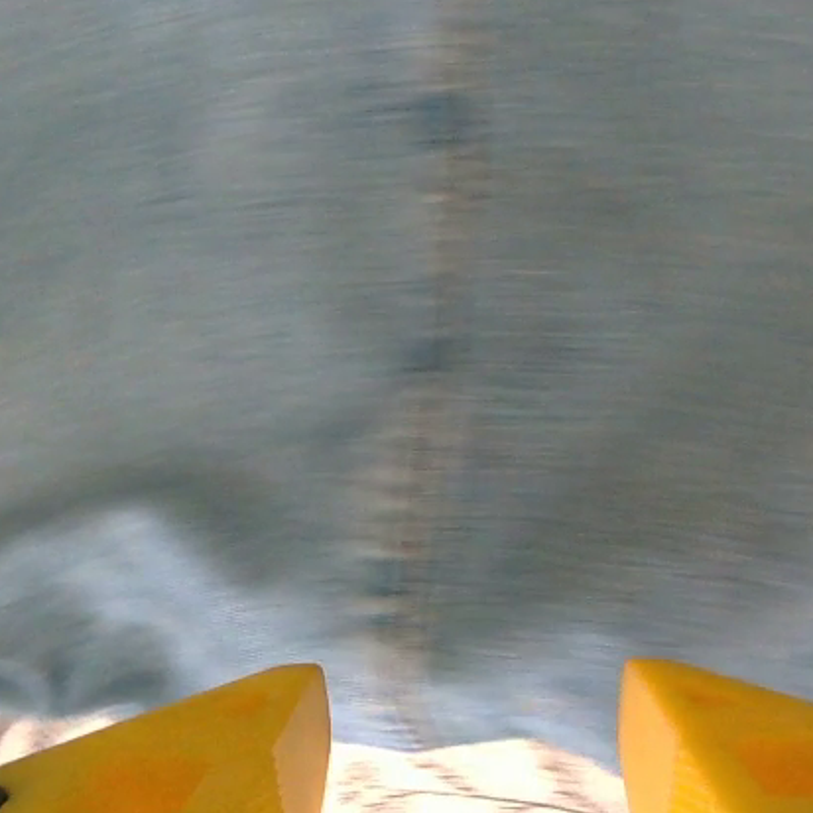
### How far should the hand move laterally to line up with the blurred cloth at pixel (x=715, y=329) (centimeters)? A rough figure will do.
right by 6

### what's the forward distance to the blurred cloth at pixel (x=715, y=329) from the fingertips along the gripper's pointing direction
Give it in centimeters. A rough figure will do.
11

